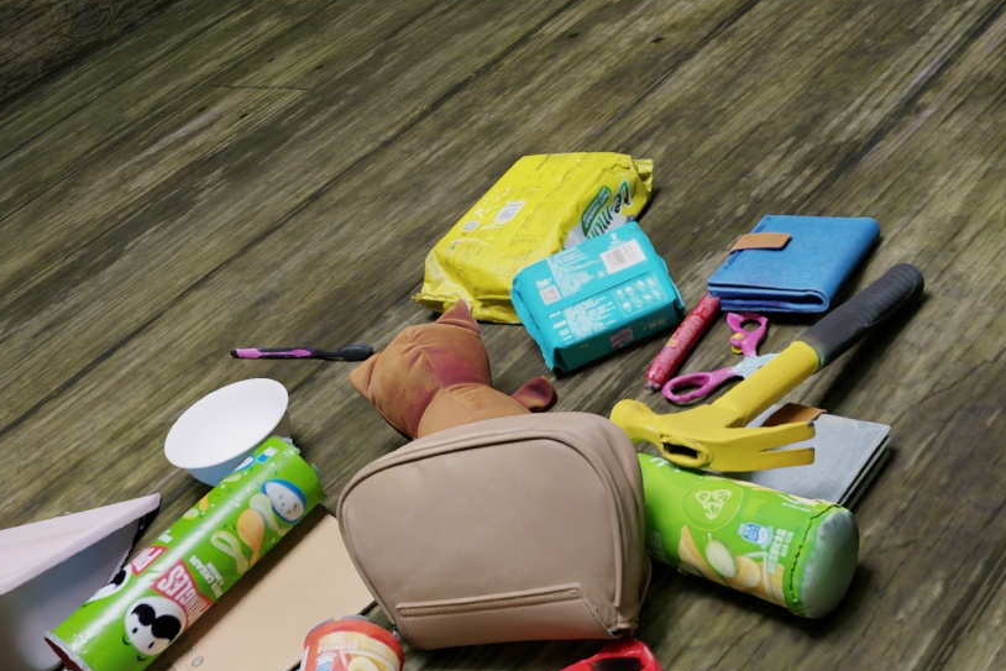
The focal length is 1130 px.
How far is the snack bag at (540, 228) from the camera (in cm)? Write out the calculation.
Edge pixels: (438, 311), (617, 153)
True size ≈ 23.8 cm
Size in pixels = √((617 - 438)² + (311 - 153)²) = 239 px
Depth = focal length · true size / size in pixels = 1130 · 23.8 / 239 = 112.5 cm
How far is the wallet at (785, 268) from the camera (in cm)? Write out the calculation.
Edge pixels: (707, 289), (879, 226)
True size ≈ 15.5 cm
Size in pixels = √((879 - 707)² + (289 - 226)²) = 183 px
Depth = focal length · true size / size in pixels = 1130 · 15.5 / 183 = 95.7 cm
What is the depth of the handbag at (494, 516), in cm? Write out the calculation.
Edge pixels: (339, 526), (645, 526)
True size ≈ 20.0 cm
Size in pixels = 645 - 339 = 306 px
Depth = focal length · true size / size in pixels = 1130 · 20.0 / 306 = 73.9 cm
